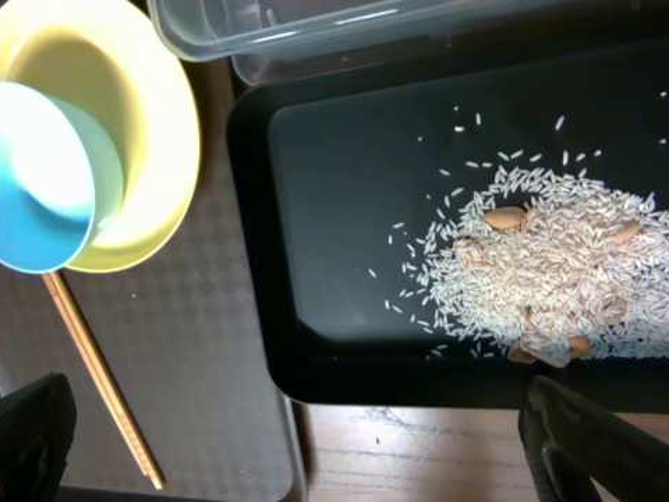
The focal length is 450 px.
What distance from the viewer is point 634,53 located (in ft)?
0.758

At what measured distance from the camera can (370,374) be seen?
29.8 centimetres

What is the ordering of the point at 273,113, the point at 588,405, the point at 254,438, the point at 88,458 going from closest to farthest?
the point at 588,405 < the point at 273,113 < the point at 254,438 < the point at 88,458

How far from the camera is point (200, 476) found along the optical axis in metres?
0.358

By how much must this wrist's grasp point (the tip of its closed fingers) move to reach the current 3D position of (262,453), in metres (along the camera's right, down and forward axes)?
(-0.045, 0.119, 0.245)

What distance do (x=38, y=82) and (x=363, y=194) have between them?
0.238 metres

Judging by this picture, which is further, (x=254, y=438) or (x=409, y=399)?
(x=254, y=438)

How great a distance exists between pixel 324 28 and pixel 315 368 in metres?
0.213

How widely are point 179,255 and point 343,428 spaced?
0.555ft

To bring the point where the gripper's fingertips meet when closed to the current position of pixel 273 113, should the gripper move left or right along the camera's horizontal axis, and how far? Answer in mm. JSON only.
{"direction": "left", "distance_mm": 27}

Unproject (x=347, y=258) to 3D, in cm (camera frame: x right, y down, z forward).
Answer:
(0.8, 0.5, 28.8)

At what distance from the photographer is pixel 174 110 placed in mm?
276

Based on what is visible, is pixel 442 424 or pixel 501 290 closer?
pixel 501 290

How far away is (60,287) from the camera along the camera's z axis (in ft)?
1.099

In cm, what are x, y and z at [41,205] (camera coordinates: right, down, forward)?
(-22.0, -3.4, 31.8)

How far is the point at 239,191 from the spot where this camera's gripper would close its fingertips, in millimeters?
189

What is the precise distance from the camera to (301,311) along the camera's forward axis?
305mm

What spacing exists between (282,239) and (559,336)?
0.567 feet

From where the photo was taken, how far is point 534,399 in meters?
0.095

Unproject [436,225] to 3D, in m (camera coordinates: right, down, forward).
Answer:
(0.059, -0.015, 0.271)

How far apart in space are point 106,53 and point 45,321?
218mm

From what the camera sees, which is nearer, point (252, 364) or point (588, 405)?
point (588, 405)

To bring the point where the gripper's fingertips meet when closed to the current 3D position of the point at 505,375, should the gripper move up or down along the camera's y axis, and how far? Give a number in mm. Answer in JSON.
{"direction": "down", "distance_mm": 40}

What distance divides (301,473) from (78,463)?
0.211m

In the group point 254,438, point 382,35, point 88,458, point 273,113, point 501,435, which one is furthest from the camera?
point 88,458

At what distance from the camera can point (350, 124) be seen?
10.44 inches

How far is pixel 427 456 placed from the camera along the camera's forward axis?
0.316 meters
